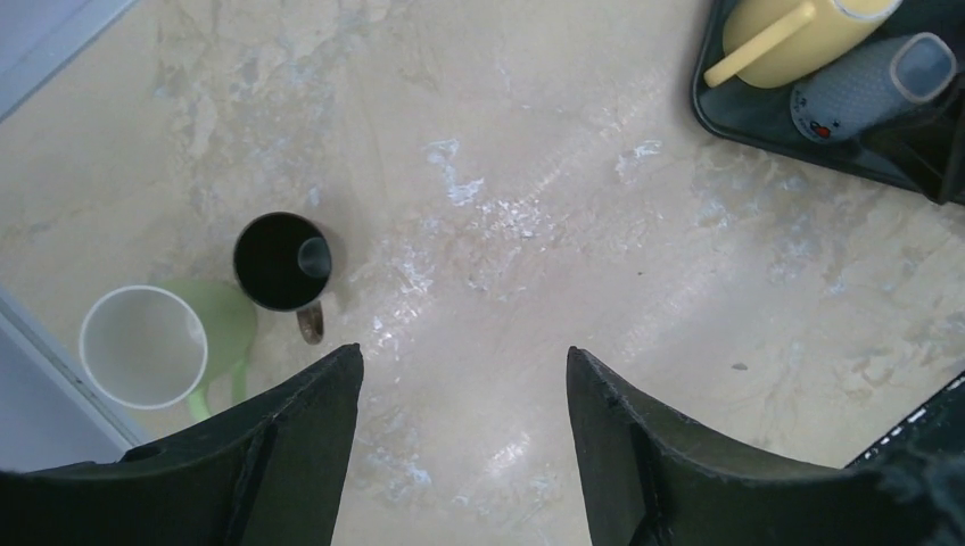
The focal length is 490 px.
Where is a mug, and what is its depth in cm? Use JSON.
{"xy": [282, 255], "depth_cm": 35.9}
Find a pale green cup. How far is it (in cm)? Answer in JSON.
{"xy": [165, 332], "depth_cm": 37.4}
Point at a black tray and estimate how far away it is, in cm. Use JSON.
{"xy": [896, 164], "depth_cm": 39.9}
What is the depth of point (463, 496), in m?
0.435
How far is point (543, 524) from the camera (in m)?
0.440
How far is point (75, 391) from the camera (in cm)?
42.9
